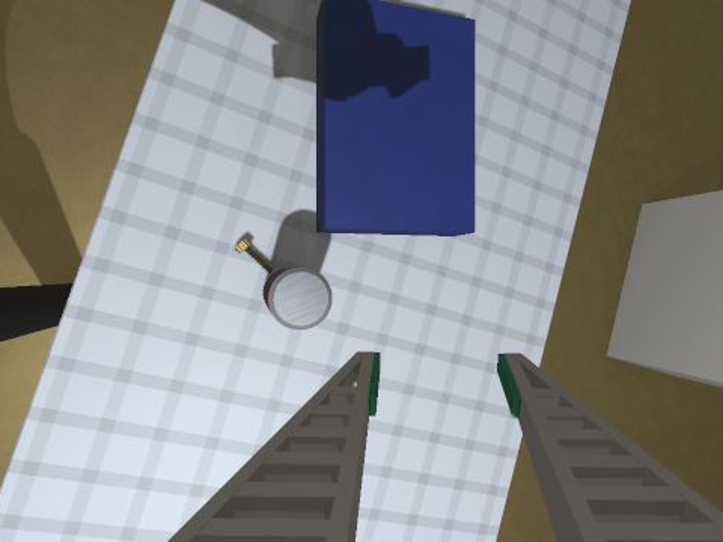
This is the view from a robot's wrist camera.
Report the point-to-point distance between pixel <318, 63> and the bolt at pixel <252, 253>. Give it in cm.
=> 22.0 cm
I'd like the distance from the camera to the bolt at pixel <252, 253>. Give it in cm.
=> 50.1 cm
The can at pixel <297, 297> and the box at pixel <395, 121>: how much farther off is the second one (cm)?
=> 10.0 cm
Depth ordering question: pixel <198, 36> in front of pixel <556, 211> relative to the camera?
=> yes
